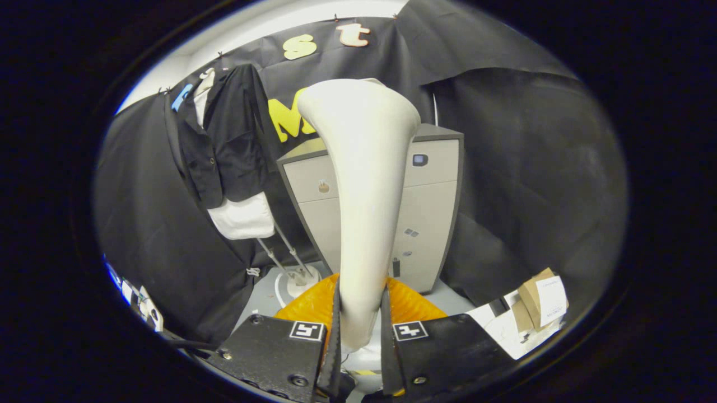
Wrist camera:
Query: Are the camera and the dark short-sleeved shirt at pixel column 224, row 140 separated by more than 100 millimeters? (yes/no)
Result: Yes
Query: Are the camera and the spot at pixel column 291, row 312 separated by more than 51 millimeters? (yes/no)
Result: Yes
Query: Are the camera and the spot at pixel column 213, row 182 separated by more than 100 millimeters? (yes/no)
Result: Yes
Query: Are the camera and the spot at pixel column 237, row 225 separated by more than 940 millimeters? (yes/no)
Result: No
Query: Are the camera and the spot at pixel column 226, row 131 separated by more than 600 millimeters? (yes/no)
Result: No
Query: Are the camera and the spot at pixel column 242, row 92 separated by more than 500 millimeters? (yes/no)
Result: No
